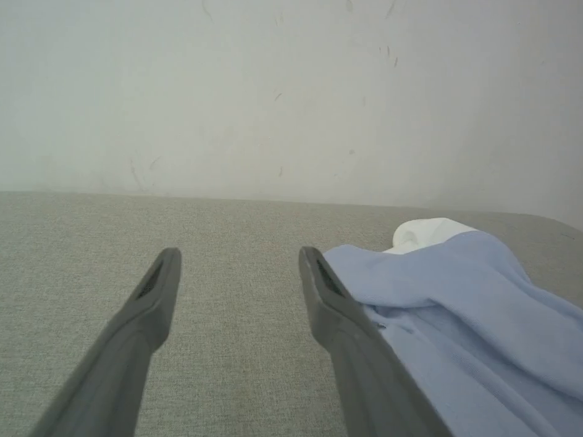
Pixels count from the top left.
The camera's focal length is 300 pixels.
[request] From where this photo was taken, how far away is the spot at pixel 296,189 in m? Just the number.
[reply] 0.608
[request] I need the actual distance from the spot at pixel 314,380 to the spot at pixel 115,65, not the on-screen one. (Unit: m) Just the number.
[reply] 0.483
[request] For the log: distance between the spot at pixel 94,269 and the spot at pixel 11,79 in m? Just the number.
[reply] 0.373
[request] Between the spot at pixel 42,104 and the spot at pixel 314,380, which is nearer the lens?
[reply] spot at pixel 314,380
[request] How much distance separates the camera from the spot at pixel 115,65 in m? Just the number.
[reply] 0.419
